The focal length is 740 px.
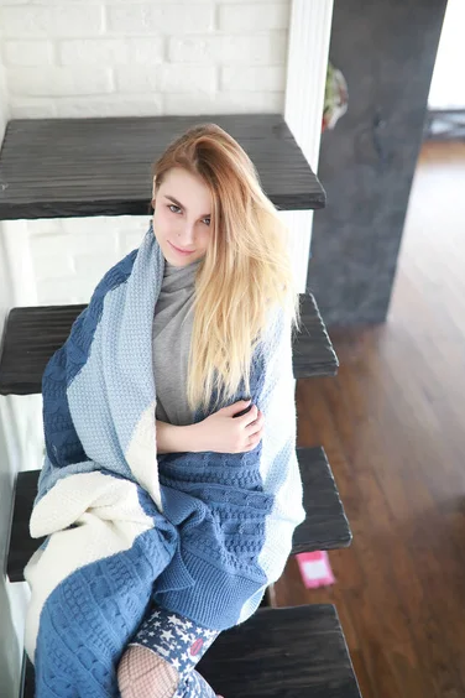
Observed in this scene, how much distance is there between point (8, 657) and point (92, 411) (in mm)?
569

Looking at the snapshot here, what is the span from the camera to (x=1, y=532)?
1385 mm

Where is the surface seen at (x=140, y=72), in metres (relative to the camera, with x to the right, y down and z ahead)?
(-0.19, -0.58, 1.55)

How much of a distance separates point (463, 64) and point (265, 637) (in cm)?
477

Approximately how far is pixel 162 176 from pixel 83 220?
24.6 inches

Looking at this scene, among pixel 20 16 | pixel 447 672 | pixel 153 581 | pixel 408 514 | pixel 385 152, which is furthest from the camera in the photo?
pixel 385 152

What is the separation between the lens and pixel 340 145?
2.81 metres

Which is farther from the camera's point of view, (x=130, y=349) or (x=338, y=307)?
(x=338, y=307)

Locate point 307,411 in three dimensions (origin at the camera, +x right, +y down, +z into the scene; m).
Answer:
(0.28, 0.24, 2.80)

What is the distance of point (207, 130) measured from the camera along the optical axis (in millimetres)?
1110

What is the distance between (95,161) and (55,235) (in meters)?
0.36

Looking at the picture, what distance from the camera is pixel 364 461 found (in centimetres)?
257

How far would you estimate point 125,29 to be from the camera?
1.50 m

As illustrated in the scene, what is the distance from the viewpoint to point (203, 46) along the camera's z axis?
154 cm

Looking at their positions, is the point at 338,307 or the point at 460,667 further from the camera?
the point at 338,307

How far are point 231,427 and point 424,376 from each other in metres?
1.98

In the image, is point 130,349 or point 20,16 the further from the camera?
point 20,16

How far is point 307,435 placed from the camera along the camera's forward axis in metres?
2.68

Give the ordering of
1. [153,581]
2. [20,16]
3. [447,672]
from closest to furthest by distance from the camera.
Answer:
[153,581] → [20,16] → [447,672]

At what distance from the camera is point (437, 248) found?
3857 millimetres

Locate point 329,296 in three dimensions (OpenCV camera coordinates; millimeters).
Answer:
(425, -230, 3241)

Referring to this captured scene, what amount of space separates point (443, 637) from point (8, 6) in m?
1.87

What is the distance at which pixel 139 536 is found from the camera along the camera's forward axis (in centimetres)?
110
